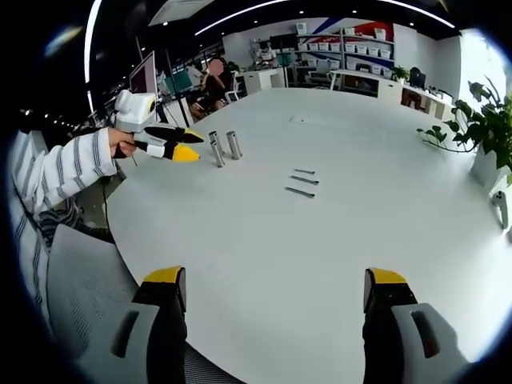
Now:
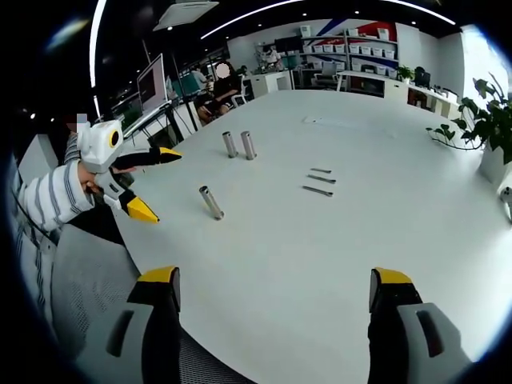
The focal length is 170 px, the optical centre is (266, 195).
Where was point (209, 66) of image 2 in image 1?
[203, 61]
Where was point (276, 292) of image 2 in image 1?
[254, 292]
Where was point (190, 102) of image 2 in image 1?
[183, 99]
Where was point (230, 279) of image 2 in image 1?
[211, 278]
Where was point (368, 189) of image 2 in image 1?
[351, 191]
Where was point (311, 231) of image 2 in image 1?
[290, 233]
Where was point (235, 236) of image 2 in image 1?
[217, 236]
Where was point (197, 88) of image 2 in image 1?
[189, 84]
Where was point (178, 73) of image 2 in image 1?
[172, 68]
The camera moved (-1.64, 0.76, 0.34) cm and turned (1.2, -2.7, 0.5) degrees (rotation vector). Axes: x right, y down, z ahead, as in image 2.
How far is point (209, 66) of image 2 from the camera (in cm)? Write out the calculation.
Same point in image 1: (203, 61)
Lens distortion: too large to triangulate
Depth by eye ≈ 395.4 cm
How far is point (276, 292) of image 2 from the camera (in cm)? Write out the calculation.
Same point in image 1: (254, 292)
Lens distortion: too large to triangulate
Depth by eye ≈ 17.1 cm
